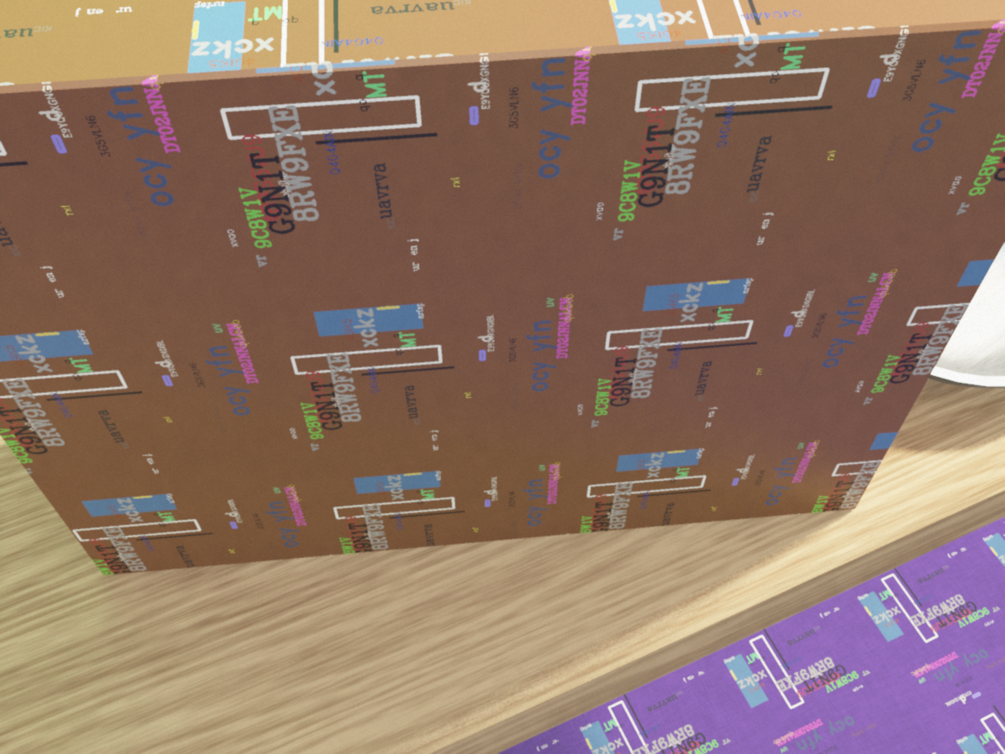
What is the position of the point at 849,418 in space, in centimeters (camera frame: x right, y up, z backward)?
(8.2, -1.0, -25.3)

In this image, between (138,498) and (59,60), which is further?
(138,498)

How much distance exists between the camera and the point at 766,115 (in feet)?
0.566

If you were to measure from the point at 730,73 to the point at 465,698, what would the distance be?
16.7 cm

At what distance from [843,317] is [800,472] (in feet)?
0.213

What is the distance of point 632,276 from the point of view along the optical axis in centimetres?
20.3

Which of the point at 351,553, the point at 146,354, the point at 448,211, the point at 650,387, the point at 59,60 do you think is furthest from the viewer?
the point at 351,553

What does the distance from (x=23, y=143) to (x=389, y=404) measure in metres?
0.092

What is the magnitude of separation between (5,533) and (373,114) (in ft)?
0.623

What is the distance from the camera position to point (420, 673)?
0.269 meters

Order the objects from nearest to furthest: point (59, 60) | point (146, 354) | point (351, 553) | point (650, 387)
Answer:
point (59, 60), point (146, 354), point (650, 387), point (351, 553)

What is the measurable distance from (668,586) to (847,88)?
0.151 metres

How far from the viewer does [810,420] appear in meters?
0.253

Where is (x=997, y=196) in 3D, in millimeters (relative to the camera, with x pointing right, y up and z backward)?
(89, 32, -194)

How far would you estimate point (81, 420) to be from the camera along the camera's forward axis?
0.736ft

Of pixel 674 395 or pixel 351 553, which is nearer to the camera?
pixel 674 395

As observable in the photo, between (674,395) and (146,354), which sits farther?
(674,395)

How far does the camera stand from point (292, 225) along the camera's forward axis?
183 mm

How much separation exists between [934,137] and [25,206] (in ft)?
0.491

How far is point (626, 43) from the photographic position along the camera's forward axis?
0.524ft

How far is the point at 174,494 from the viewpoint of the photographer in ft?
0.829

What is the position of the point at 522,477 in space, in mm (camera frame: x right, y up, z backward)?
(5, -24, -262)

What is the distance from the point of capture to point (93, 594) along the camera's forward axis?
28.1 centimetres
